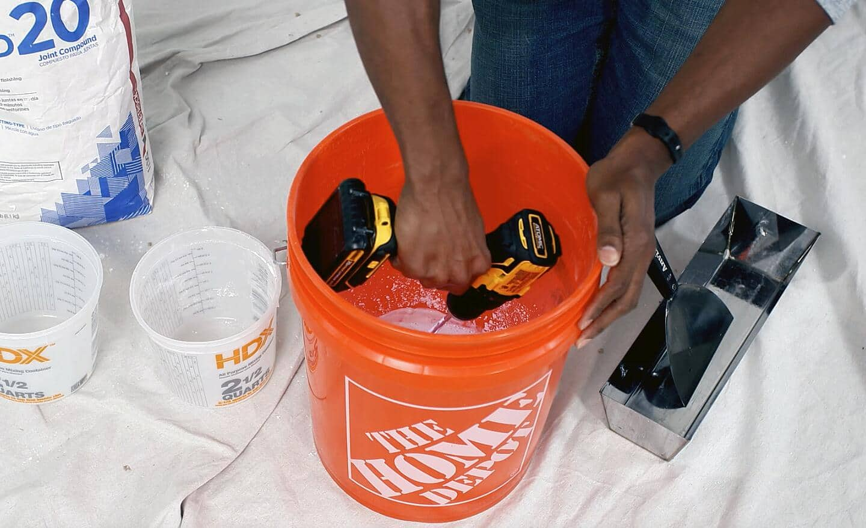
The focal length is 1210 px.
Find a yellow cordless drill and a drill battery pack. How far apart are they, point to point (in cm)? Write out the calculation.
Yellow cordless drill: pixel (375, 240), depth ~ 105.6 cm
Drill battery pack: pixel (350, 236), depth ~ 105.2 cm
Gap across the image ~ 2.1 cm
Depth gap = 105.6 - 105.2 = 0.4 cm
Distance = sqrt(gap across the image**2 + depth gap**2) = sqrt(2.1**2 + 0.4**2) = 2.1 cm
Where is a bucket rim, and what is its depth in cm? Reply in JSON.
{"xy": [417, 337], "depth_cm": 104.7}
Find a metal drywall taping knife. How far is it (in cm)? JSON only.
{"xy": [688, 325], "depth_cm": 139.7}
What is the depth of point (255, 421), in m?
1.378
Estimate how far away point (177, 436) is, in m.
1.363
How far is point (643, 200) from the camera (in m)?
1.075
